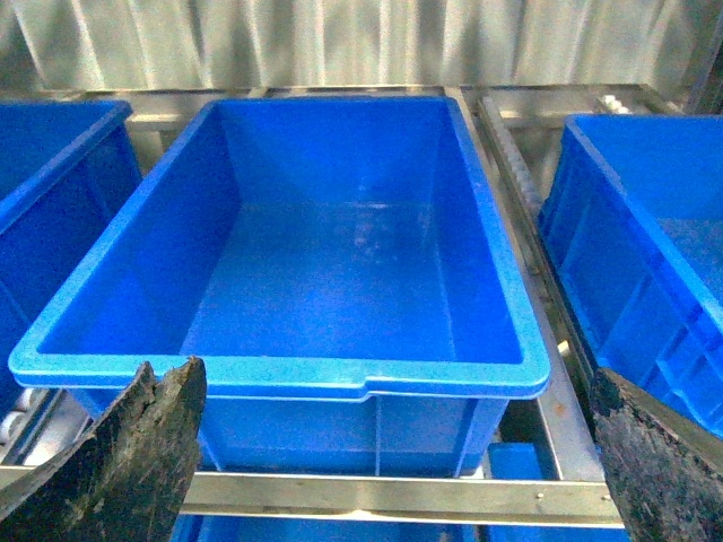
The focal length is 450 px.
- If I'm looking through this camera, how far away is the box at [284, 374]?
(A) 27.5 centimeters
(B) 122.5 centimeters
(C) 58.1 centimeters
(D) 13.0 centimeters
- A
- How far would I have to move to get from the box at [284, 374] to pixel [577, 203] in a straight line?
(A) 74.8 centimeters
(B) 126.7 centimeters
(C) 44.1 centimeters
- C
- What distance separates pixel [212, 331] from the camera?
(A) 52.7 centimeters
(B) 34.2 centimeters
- A
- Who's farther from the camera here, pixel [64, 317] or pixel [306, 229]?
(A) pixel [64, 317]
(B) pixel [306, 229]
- B
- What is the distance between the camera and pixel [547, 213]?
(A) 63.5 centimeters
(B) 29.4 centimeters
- A
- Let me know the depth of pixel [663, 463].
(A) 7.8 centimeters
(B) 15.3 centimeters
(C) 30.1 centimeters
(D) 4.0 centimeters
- A
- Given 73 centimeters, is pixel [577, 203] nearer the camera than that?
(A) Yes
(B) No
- A
